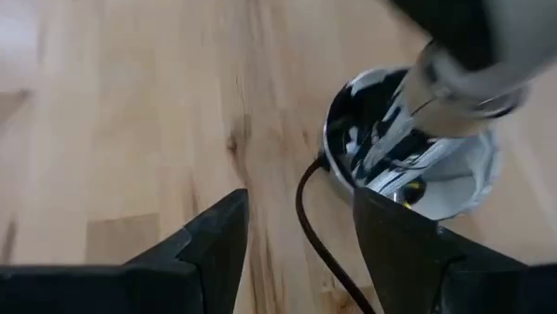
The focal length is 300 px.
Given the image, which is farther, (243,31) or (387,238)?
(243,31)

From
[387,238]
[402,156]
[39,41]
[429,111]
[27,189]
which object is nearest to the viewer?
[387,238]

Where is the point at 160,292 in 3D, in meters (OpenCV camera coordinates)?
(-0.017, 0.019, 0.043)

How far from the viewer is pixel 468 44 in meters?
0.090

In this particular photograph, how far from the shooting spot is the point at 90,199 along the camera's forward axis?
0.181 metres

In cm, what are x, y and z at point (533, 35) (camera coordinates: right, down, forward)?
(6.4, -3.0, 7.6)

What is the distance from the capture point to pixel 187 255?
0.205 ft

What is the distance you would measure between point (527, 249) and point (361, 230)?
0.420 feet

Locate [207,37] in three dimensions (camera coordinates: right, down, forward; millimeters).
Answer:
(-52, -87, 222)

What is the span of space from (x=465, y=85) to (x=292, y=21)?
15.8 cm

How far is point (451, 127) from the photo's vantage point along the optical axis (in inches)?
4.70

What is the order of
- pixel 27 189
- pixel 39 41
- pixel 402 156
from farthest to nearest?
pixel 39 41 → pixel 27 189 → pixel 402 156

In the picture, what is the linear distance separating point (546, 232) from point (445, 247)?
15.2cm

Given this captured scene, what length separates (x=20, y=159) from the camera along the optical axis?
0.190 meters

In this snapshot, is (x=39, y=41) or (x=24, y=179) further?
(x=39, y=41)

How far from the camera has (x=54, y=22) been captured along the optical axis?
0.229 meters

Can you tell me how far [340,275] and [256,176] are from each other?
0.072 m

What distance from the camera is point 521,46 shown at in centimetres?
8.0

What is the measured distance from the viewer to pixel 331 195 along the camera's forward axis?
17.9 cm

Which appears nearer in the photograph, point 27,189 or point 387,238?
point 387,238

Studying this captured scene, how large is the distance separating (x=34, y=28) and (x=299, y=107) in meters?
0.211

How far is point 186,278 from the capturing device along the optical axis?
0.174 ft

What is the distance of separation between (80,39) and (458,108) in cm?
25.0
